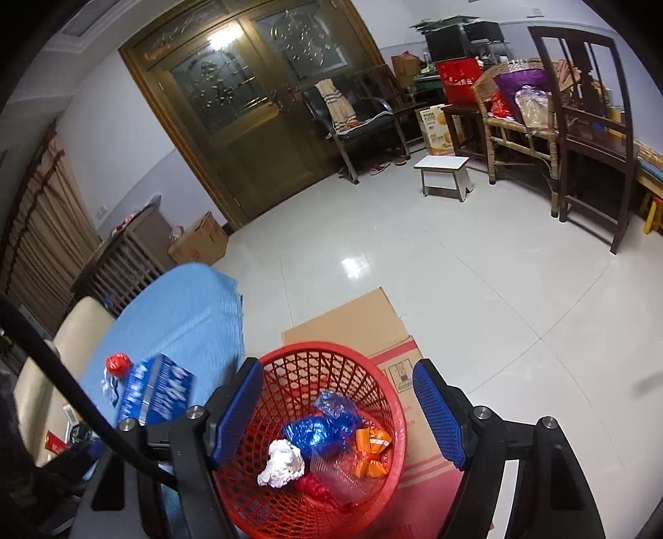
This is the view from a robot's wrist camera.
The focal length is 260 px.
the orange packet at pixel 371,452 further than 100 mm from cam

yes

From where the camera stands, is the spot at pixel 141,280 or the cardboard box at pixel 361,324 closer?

The cardboard box at pixel 361,324.

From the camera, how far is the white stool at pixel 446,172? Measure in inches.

About 48.3 in from the camera.

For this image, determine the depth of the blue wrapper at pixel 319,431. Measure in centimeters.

The camera is 28.9 cm from the blue wrapper at pixel 319,431.

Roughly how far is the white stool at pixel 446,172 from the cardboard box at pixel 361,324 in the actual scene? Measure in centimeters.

Roughly 121.2 cm in a straight line.

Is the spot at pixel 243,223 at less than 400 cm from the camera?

yes

